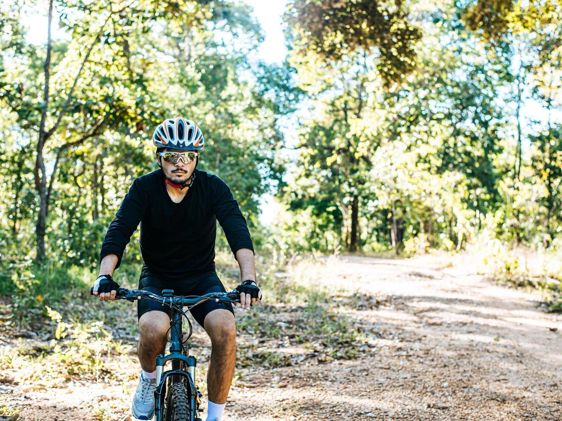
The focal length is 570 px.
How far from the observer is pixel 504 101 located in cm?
2345

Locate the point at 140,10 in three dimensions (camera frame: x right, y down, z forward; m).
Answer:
(-2.33, -3.32, 9.39)

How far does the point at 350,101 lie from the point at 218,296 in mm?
17464

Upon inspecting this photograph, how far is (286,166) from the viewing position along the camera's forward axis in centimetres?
2888

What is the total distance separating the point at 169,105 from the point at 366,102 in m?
10.4

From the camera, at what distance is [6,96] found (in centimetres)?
856

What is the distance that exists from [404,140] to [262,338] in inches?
509

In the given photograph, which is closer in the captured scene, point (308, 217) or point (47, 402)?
point (47, 402)

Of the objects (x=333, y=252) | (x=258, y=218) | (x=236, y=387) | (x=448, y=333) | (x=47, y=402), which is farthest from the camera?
(x=333, y=252)

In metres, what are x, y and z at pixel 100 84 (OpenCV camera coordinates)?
(-3.89, -2.72, 12.21)

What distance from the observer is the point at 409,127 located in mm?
17891

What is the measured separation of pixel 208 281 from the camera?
3.74m

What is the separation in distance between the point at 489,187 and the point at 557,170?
257 centimetres

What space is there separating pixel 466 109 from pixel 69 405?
2011 centimetres

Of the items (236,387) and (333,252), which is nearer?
(236,387)

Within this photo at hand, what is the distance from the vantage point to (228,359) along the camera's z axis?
3.39 meters

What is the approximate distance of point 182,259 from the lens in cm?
376

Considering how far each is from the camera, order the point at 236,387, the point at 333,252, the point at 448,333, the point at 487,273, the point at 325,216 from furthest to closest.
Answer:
the point at 325,216, the point at 333,252, the point at 487,273, the point at 448,333, the point at 236,387

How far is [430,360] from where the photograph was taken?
687cm

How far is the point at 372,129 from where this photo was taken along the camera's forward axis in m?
12.8

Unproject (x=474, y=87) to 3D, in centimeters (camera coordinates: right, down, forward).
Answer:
(743, -473, 2187)

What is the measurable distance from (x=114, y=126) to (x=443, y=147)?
1522 centimetres

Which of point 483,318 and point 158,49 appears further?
point 158,49
